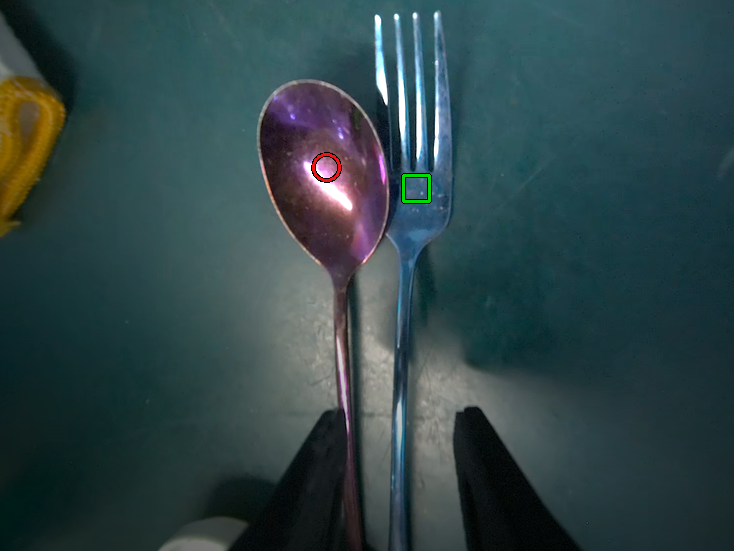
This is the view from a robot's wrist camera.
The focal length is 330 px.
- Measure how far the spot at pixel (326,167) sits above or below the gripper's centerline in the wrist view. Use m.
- 0.066 meters up.
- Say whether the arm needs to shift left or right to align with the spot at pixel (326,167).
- Left.
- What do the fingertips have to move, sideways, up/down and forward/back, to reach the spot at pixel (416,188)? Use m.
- 0.007 meters right, 0.059 meters up, 0.035 meters forward.
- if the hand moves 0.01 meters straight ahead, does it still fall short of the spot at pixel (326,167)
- Yep.
